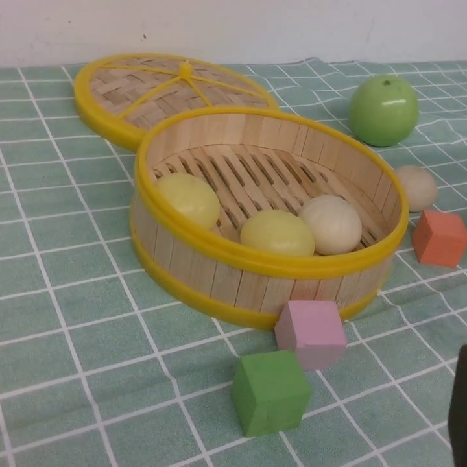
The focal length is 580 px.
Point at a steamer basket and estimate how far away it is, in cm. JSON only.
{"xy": [274, 159], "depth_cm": 55.0}
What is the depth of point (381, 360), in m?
0.41
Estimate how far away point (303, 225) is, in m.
0.43
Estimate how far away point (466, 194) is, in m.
0.63
